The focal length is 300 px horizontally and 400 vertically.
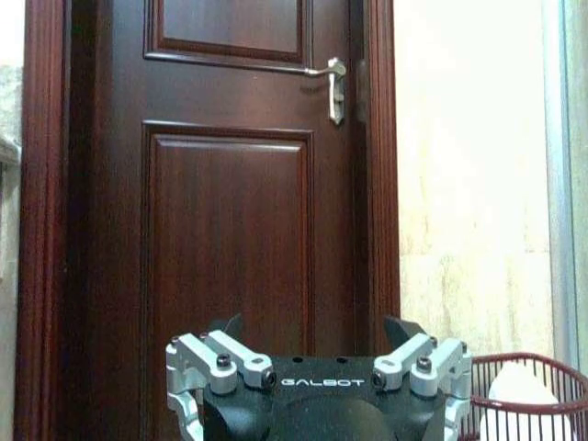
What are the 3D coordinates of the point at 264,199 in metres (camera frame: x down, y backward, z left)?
(-0.050, -0.845, 0.099)

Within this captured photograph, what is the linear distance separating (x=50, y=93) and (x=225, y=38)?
16.91 inches

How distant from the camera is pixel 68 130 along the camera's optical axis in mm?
660

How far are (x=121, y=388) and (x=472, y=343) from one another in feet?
3.051

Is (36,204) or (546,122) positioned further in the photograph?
(546,122)

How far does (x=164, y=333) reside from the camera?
2.530 feet

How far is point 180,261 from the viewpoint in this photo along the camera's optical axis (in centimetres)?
78.9

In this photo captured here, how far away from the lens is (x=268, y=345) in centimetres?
82.9

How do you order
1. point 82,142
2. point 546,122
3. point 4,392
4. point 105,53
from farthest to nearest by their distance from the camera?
point 546,122 → point 105,53 → point 82,142 → point 4,392

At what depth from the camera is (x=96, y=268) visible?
74.1 centimetres

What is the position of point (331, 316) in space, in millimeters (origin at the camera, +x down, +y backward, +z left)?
(202, -865, -93)

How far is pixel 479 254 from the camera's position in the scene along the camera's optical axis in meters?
0.845

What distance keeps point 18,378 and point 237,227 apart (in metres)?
0.508

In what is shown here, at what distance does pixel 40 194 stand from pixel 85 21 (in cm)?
34.2

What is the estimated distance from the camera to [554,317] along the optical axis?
864mm

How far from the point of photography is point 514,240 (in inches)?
34.01

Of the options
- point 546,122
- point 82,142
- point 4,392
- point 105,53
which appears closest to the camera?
point 4,392

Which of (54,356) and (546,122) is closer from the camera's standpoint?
(54,356)

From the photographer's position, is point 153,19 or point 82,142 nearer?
point 82,142

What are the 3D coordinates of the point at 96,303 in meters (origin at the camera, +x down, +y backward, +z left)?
(0.149, -0.736, 0.505)

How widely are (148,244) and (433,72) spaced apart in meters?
0.864

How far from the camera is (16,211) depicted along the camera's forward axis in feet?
2.032

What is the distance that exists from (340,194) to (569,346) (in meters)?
0.717
